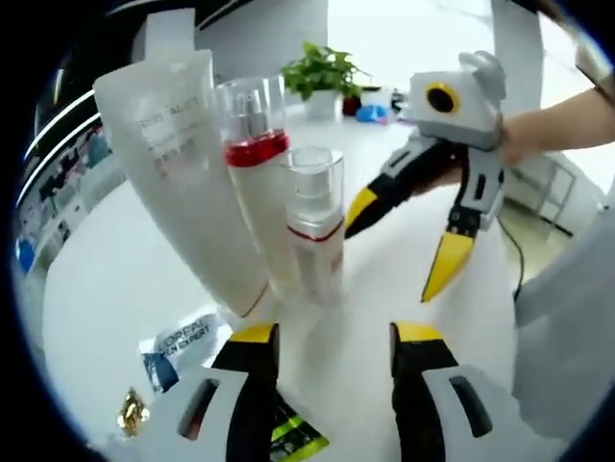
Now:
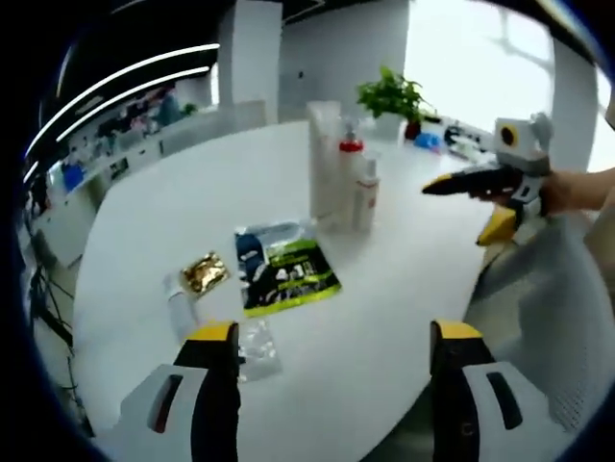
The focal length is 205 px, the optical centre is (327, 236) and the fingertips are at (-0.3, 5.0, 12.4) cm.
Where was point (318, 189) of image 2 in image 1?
[207, 268]
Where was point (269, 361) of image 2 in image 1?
out of view
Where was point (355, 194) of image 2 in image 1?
[295, 249]
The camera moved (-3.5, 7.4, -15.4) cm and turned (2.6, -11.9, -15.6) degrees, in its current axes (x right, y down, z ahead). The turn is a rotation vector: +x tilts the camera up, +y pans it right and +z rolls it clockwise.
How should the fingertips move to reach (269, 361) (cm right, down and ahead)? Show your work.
Same point in image 1: out of view, so can't triangulate
Depth by eye ≈ 16.5 cm
Right of the camera ≈ -5.6 cm
Down from the camera ≈ 12.0 cm
Offset = (right, down, depth) − fingertips = (-5.6, 12.0, 16.5) − (-0.3, 5.0, 12.4) = (-5.3, 7.0, 4.1) cm
If I closed now, would that point be between the fingertips? no
